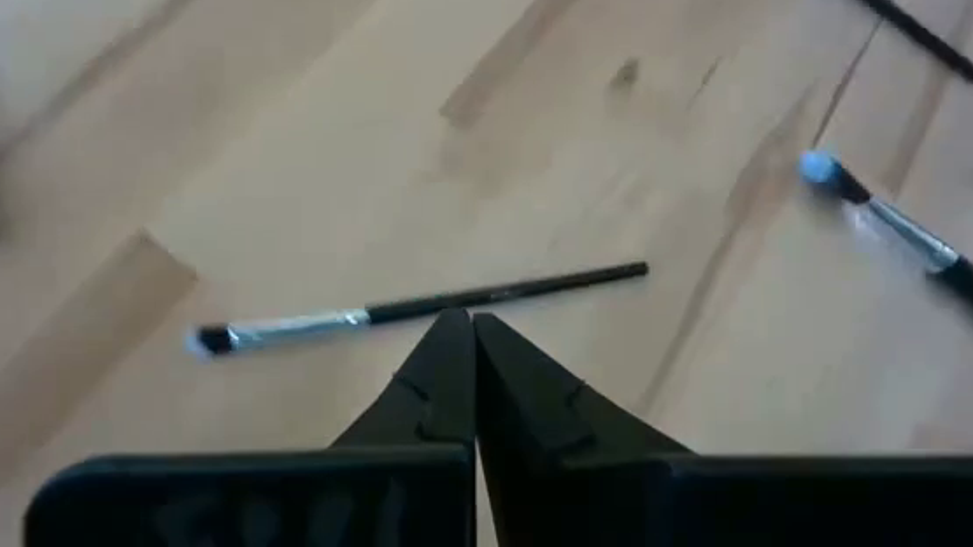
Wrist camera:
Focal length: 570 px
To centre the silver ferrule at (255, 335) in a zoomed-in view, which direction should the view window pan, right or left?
Left
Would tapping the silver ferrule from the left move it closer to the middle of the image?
Yes
